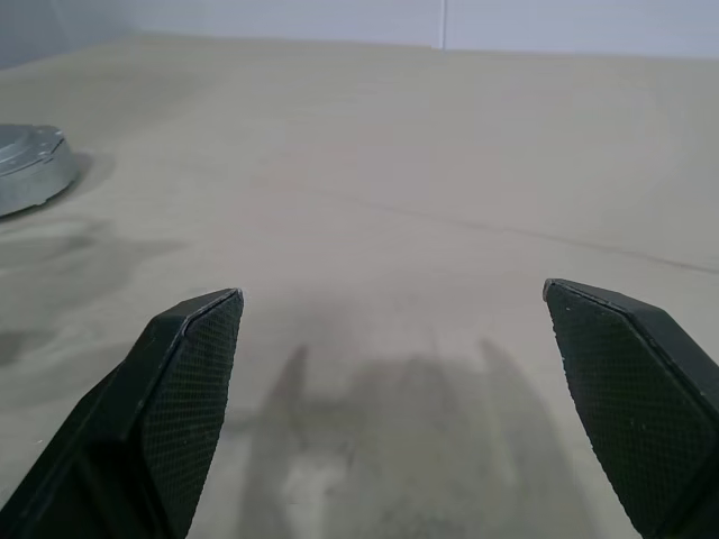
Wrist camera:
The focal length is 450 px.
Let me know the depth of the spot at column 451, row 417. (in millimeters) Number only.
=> 169
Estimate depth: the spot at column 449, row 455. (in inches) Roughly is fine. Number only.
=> 6
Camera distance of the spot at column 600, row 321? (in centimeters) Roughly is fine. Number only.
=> 8
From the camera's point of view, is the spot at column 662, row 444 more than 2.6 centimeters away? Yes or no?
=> yes
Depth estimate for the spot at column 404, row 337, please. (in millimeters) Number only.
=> 201
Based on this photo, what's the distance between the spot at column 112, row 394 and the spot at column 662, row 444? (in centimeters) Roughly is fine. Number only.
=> 8
